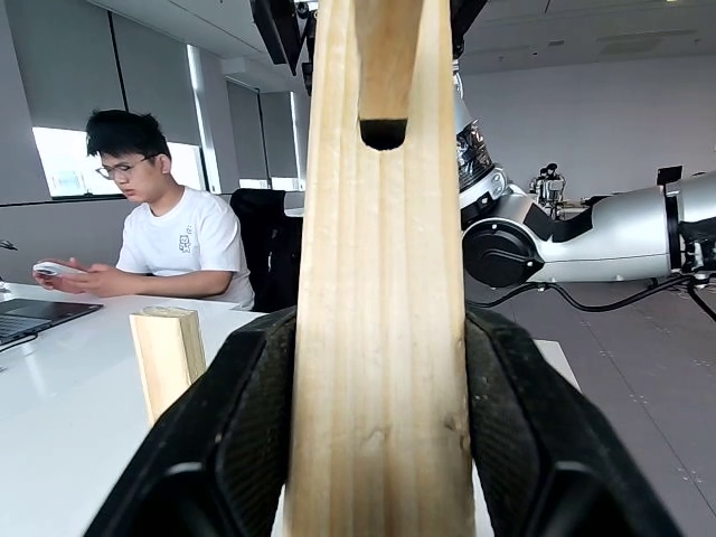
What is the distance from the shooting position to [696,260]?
0.847 feet

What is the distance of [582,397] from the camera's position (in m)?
0.06

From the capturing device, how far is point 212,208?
3.830 feet

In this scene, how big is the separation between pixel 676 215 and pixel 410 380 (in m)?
0.30

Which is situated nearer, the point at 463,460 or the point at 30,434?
the point at 463,460

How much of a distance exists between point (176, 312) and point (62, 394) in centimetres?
49.7

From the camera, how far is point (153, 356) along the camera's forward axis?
0.23 metres

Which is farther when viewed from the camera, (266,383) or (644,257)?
(644,257)

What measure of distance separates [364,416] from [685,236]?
1.020ft

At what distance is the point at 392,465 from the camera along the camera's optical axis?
72 mm

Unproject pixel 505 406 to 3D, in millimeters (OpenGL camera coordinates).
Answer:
(23, -20, -59)

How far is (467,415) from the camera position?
0.245 feet

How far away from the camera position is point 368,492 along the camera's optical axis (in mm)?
70

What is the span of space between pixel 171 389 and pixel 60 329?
2.651ft

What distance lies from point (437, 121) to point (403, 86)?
0.058 ft

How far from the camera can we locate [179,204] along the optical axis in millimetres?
1129

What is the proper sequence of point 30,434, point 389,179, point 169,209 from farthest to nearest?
point 169,209, point 30,434, point 389,179

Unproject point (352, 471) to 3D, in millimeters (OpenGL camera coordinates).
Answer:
(-4, -38, -71)

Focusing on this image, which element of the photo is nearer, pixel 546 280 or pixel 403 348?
pixel 403 348

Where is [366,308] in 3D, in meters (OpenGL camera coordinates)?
(-0.001, -0.004, -0.080)

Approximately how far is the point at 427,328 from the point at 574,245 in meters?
0.28

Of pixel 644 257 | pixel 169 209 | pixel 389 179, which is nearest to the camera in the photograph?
pixel 389 179

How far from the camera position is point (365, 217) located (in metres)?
0.09
